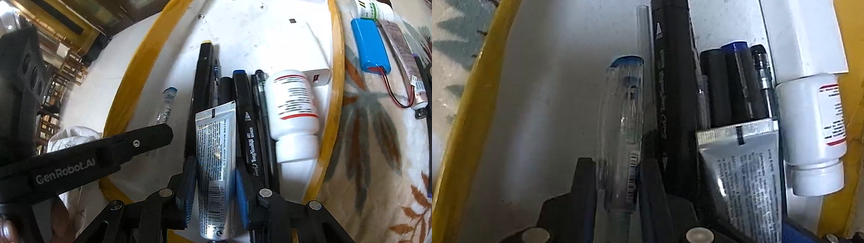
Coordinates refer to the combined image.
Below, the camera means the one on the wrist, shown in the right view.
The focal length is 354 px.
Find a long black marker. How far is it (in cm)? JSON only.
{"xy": [670, 44], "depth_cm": 14.8}
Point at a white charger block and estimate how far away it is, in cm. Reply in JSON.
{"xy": [799, 27], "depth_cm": 17.0}
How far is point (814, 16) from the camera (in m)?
0.174
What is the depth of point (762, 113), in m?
0.158
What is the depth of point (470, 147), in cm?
9.0
